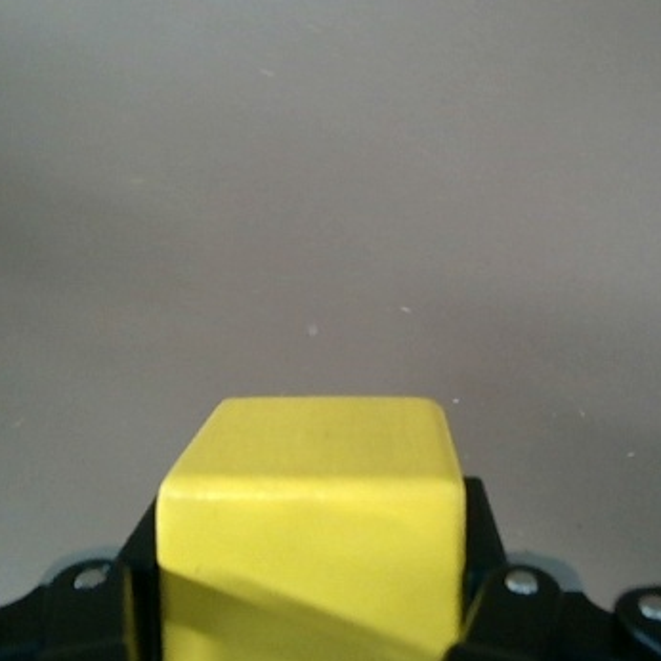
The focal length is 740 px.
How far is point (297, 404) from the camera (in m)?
0.165
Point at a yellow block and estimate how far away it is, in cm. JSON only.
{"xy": [312, 511], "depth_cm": 12.1}
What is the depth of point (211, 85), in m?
0.390
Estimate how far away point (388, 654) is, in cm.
12.2
